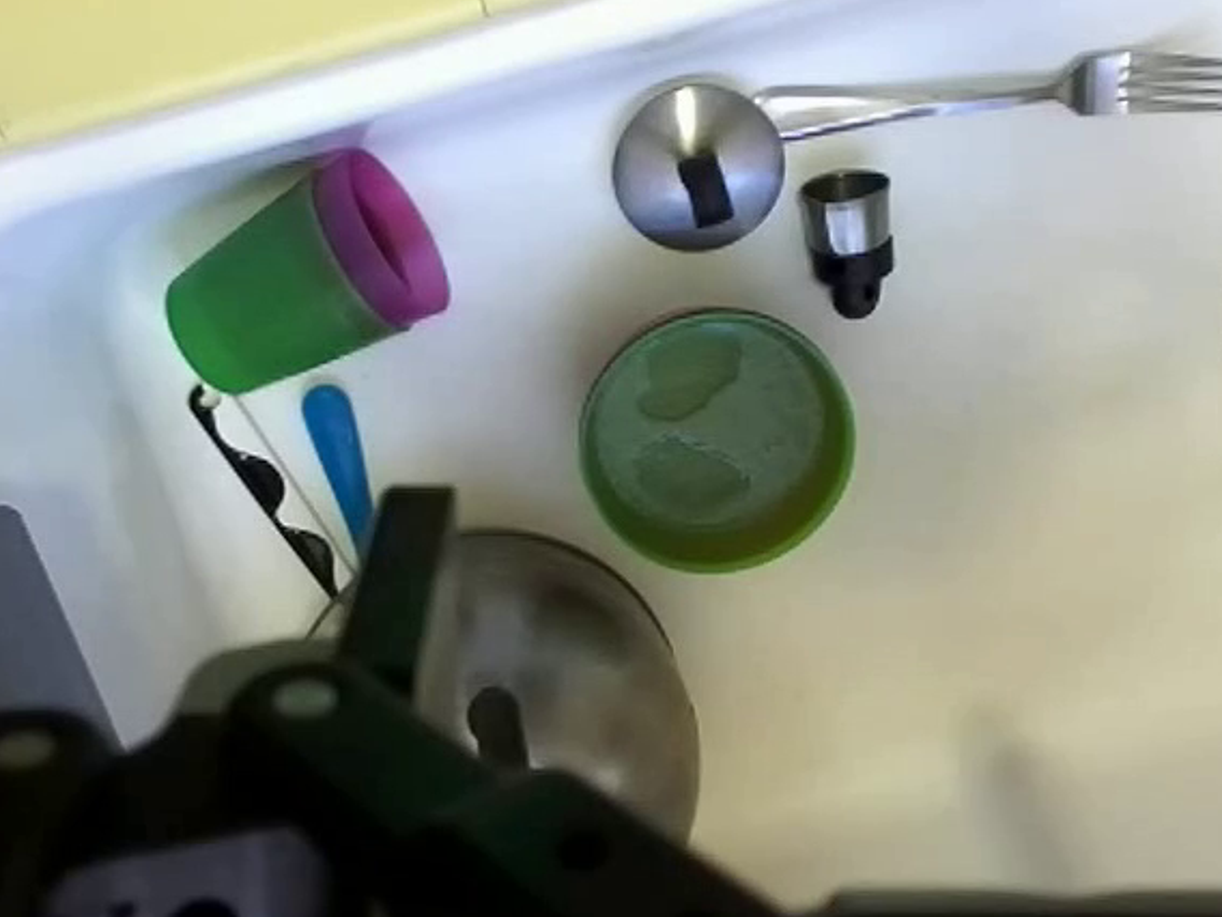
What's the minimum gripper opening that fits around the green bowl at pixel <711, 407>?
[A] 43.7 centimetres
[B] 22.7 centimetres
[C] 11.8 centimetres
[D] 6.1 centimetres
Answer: [C]
